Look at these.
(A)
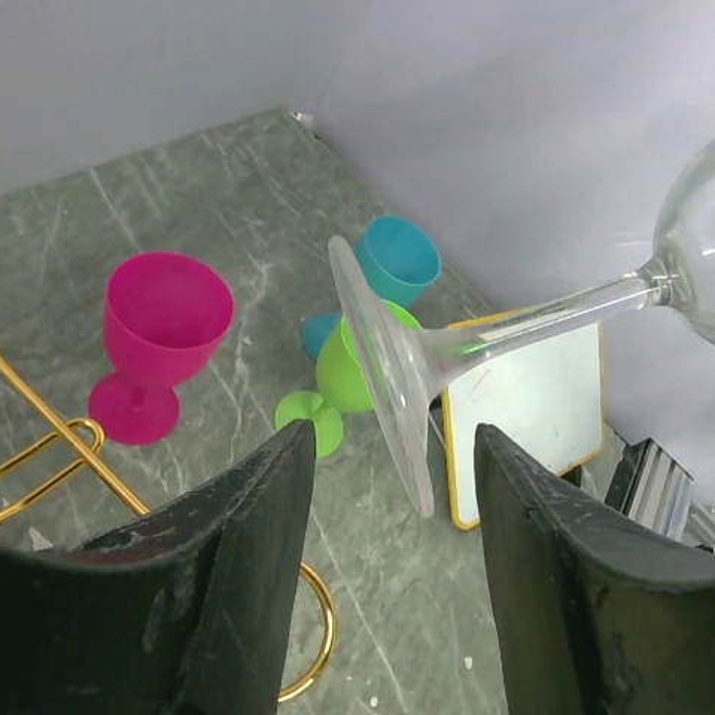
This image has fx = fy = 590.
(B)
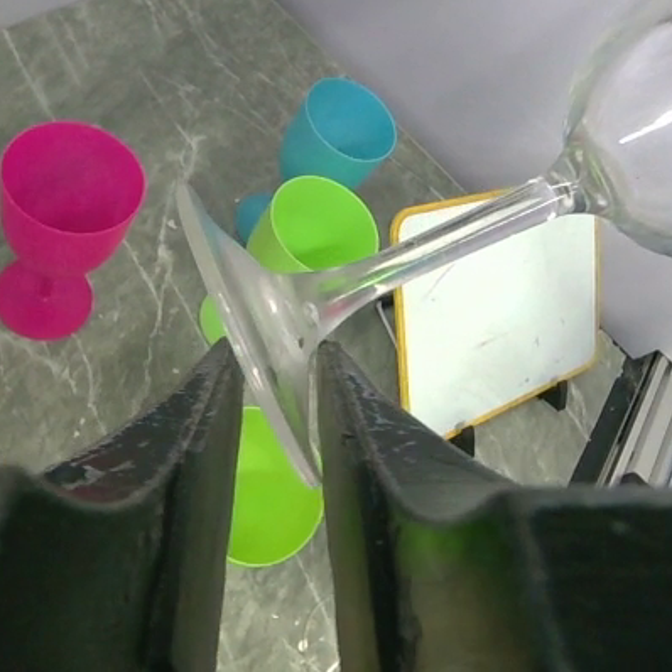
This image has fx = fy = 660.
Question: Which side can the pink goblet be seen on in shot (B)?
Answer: Left.

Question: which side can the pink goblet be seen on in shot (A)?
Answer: Left.

